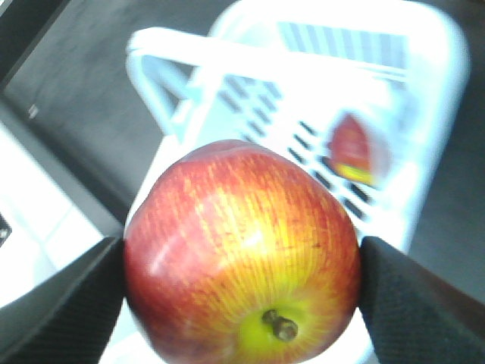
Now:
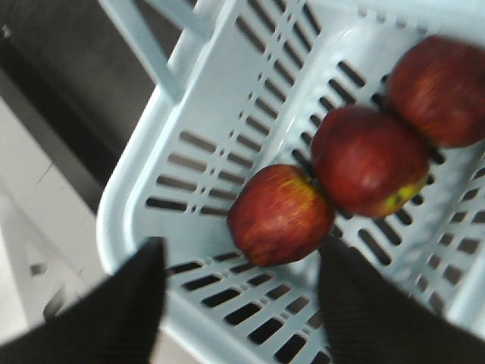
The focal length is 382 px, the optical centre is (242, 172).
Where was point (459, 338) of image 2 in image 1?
on the gripper
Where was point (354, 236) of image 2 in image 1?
hidden
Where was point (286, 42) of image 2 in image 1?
[256, 107]
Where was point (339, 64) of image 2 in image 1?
[298, 122]
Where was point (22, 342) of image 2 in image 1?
on the gripper
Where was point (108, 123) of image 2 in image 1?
[120, 178]
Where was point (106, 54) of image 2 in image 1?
[119, 125]
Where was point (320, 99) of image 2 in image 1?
[287, 149]
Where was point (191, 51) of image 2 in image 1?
[192, 113]
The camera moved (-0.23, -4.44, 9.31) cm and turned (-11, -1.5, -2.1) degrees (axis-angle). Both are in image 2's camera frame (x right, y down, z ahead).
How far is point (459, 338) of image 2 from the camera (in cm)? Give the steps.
Match in image 1: it moves with the camera, so can't triangulate
Depth by eye ≈ 6.9 cm
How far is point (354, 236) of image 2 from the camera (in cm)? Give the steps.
Match in image 1: hidden, so can't triangulate
Depth by eye ≈ 31.3 cm
